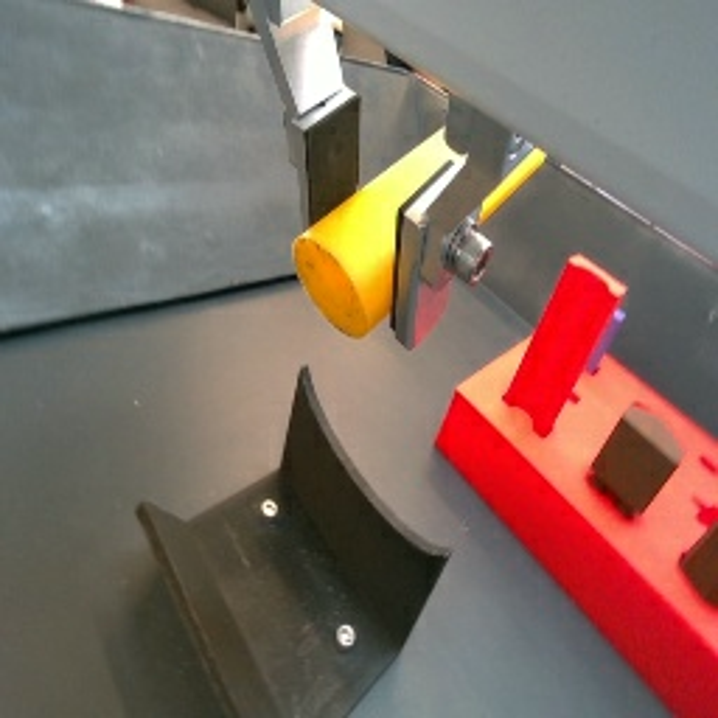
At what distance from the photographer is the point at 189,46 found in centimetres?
43.0

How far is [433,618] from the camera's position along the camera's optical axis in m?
0.28

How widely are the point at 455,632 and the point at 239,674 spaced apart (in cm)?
14.1

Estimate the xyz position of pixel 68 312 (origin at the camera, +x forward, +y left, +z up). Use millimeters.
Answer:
(335, 218, 27)

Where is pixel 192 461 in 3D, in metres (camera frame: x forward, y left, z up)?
(0.298, 0.108, -0.052)

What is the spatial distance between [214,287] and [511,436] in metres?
0.28

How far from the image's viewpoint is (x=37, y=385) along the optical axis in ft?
0.98

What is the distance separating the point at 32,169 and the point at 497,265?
531mm

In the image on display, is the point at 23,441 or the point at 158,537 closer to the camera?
the point at 158,537

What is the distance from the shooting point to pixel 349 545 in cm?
26.5

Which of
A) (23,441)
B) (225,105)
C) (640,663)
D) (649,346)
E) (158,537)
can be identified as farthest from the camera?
(649,346)

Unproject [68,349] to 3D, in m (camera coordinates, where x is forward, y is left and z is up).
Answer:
(0.326, 0.212, 0.005)

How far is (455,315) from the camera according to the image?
1.800 feet

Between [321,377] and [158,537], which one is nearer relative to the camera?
[158,537]

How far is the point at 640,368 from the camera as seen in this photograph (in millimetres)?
515

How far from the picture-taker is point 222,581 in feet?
0.80

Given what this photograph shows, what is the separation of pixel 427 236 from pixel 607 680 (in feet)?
0.96

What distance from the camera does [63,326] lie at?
0.34 m

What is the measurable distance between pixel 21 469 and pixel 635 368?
597mm

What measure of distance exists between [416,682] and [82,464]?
0.23 meters

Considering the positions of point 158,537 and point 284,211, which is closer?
point 158,537

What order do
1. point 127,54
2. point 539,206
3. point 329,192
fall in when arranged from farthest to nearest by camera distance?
point 539,206 > point 127,54 > point 329,192

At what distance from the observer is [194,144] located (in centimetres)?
42.1
